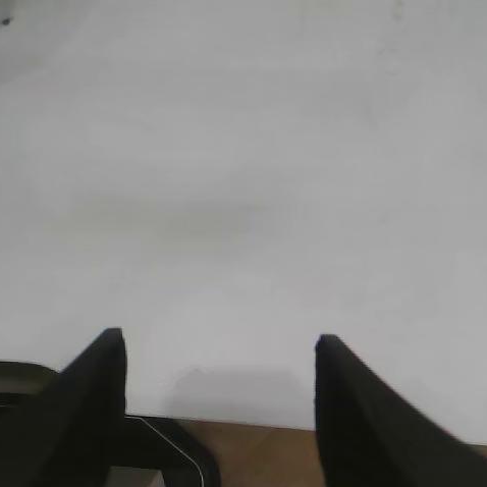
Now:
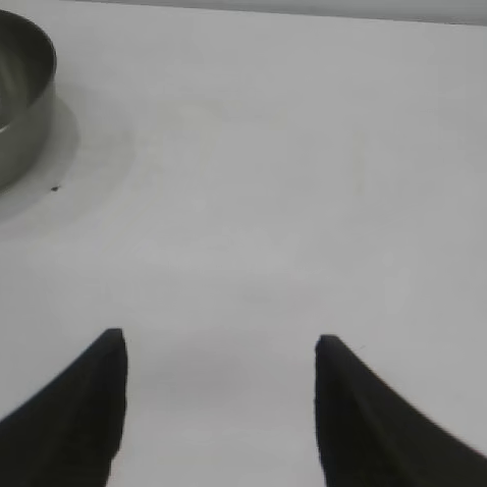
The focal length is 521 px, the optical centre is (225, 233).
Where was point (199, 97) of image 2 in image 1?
out of view
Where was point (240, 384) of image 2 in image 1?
[237, 268]
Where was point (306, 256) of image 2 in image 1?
[315, 107]
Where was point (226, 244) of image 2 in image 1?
[218, 95]
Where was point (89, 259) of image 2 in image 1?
[54, 121]
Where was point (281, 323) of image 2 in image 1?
[284, 195]
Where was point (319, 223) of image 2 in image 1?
[332, 61]
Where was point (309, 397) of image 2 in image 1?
[313, 280]
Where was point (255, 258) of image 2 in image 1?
[253, 113]
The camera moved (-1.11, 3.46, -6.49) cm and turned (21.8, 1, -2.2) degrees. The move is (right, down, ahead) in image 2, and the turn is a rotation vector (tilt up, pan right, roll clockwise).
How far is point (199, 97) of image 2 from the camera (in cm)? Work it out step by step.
Same point in image 1: out of view, so can't triangulate
Depth ≈ 54.5 cm
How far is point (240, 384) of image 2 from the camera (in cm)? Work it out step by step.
Same point in image 1: (237, 268)
Lens distortion: small
Without the rotation = (237, 268) rotated by (-21.8, -1, 2.2) degrees = (223, 483)
Shift in y = 483 - 384 = 99 px
Pixels from centre = 483 - 233 = 250 px
Depth = (focal length * move down - pixels from centre * move ahead) / shift = (521 * 3.46 - 250 * (-6.49)) / 99 = (1802.66 - (-1622.5)) / 99 = 3425.16 / 99 = 34.6 cm
